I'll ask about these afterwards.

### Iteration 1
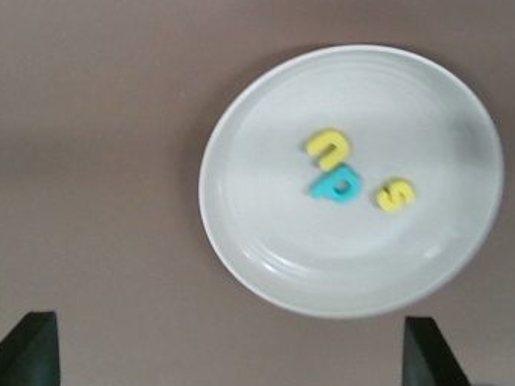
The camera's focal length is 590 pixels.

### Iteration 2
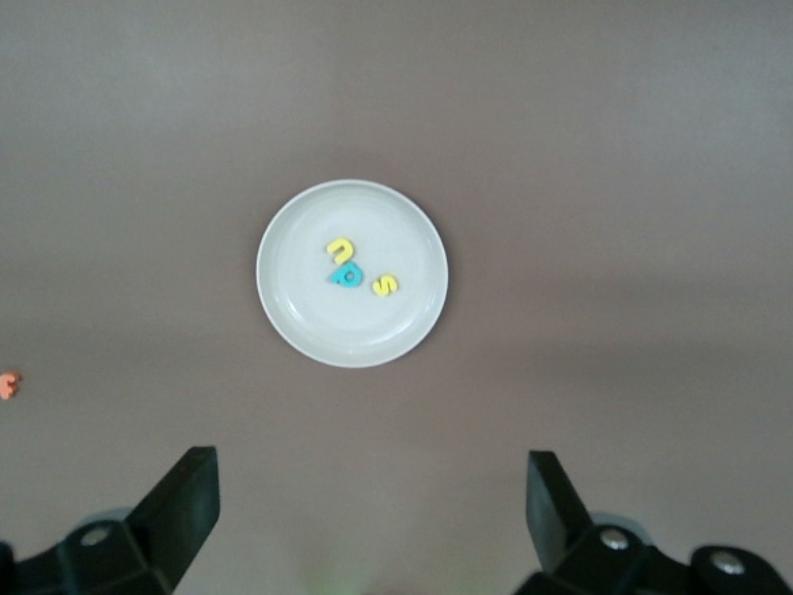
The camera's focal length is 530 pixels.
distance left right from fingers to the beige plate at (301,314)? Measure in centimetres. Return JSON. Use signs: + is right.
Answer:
{"right_cm": -10.6}
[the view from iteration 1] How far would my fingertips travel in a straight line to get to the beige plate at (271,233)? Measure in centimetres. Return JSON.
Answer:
{"value_cm": 24.9}
